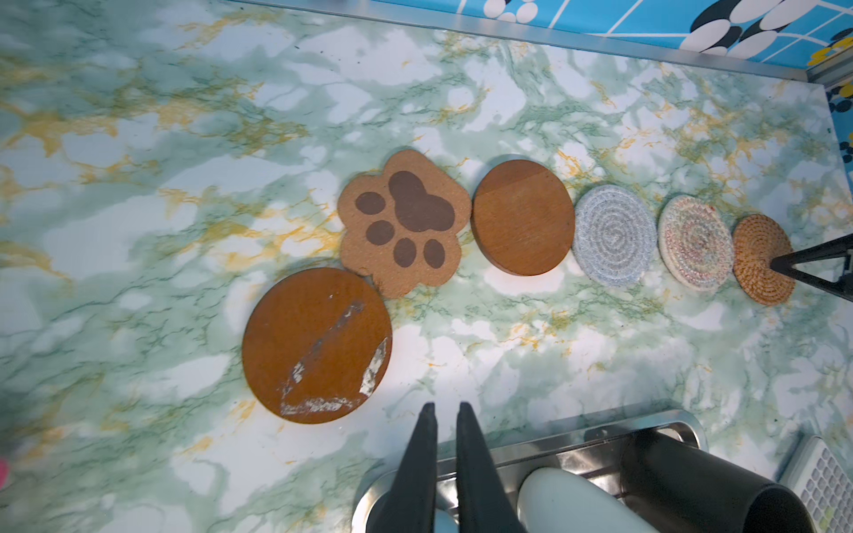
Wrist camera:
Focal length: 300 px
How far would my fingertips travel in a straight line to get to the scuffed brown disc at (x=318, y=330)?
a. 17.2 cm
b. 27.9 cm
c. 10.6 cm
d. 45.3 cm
a. 17.2 cm

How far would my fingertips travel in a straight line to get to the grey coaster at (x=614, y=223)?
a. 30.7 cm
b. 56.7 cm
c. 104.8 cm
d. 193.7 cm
a. 30.7 cm

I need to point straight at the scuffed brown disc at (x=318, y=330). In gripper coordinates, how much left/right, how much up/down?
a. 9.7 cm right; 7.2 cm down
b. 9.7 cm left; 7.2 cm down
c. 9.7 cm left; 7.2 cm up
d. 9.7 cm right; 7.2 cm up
b. 9.7 cm left; 7.2 cm down

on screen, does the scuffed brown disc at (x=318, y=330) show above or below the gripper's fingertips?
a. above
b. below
a. above

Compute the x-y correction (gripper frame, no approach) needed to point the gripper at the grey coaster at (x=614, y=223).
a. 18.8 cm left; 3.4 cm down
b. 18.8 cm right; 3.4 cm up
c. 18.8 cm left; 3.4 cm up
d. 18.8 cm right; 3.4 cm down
d. 18.8 cm right; 3.4 cm down

